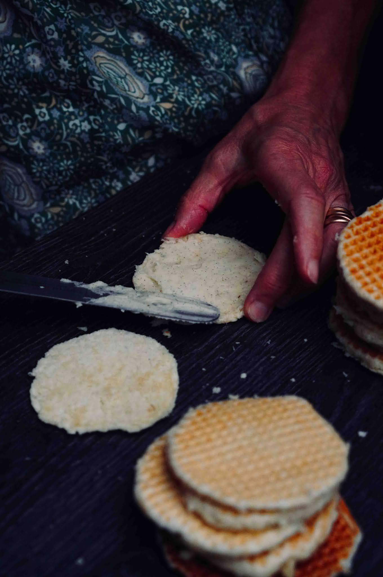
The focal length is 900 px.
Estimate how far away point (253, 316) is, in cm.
58.3
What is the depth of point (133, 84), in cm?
68.2
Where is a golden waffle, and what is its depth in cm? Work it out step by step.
Location: (258, 453)
Endpoints: (168, 446), (346, 459)
Size in pixels = sqrt((346 - 168)^2 + (459 - 446)^2) = 178 px
True size ≈ 9.3 cm
Distance from the camera = focal length * true size / size in pixels = 900 * 9.3 / 178 = 47.0 cm
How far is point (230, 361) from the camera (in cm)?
56.5
